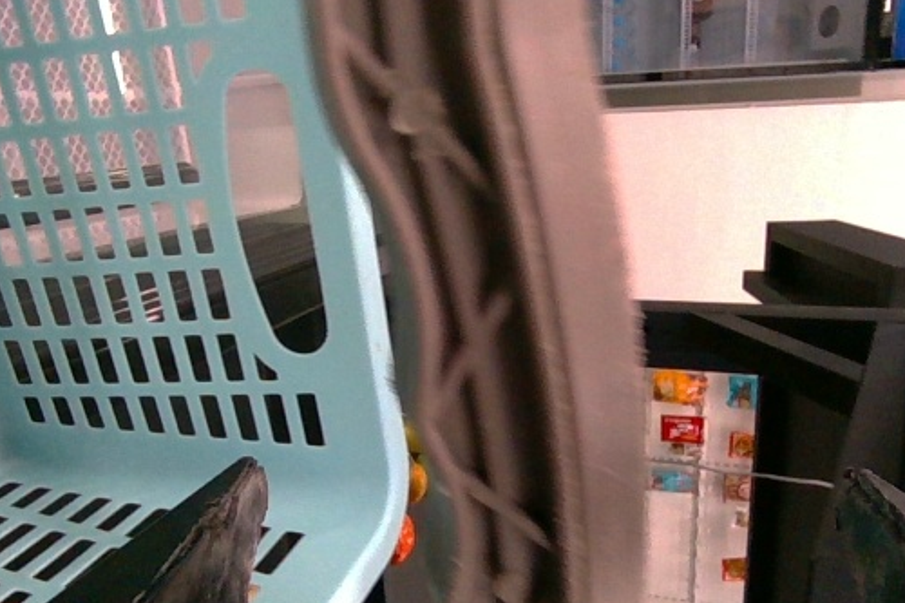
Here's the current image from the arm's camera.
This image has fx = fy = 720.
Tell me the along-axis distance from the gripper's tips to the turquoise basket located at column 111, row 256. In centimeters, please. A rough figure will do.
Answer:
19 centimeters
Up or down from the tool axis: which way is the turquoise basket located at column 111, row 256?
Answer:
Down
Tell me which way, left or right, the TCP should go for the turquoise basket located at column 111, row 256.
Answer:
Left
